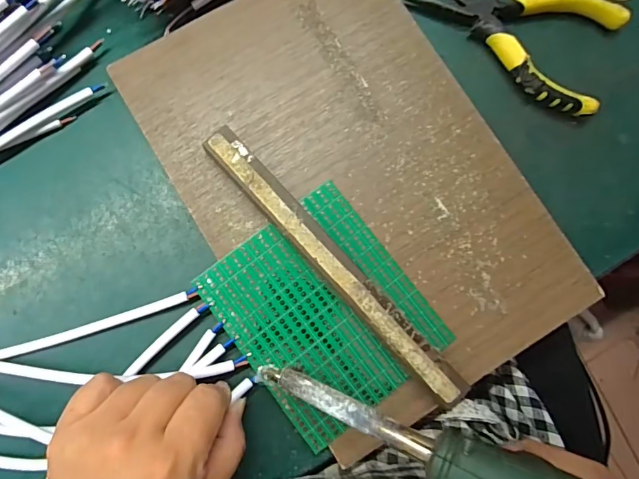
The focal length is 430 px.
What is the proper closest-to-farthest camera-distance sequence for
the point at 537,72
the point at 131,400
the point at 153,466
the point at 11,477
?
the point at 153,466, the point at 131,400, the point at 11,477, the point at 537,72

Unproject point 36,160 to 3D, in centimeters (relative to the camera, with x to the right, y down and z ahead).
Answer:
(-19.0, -5.3, 27.3)

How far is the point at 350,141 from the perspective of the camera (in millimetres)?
290

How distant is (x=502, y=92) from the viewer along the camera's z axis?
0.308m

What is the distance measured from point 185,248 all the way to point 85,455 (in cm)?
12.9

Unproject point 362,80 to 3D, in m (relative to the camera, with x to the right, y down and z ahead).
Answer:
(0.028, -0.108, 0.295)

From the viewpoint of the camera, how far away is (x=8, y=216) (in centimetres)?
26.6

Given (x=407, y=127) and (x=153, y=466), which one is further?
(x=407, y=127)

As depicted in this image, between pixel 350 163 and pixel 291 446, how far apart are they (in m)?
0.185

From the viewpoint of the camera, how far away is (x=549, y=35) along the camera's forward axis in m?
0.317

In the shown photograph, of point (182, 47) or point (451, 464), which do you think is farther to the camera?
point (182, 47)

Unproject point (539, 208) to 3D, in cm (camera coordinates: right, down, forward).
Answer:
(14.3, -2.0, 29.5)

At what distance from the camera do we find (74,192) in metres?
0.273

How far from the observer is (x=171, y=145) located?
0.274 m

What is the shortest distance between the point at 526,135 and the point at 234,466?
28.3 centimetres

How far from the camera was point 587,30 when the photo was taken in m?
0.322

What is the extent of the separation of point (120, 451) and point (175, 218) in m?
0.141

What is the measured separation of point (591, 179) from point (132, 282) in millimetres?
317

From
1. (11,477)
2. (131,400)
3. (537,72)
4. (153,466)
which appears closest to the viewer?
(153,466)

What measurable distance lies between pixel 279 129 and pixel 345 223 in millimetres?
76

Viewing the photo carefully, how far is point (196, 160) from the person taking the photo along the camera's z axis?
276 mm

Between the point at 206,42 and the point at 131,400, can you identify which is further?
the point at 206,42

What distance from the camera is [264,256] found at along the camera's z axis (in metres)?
0.272
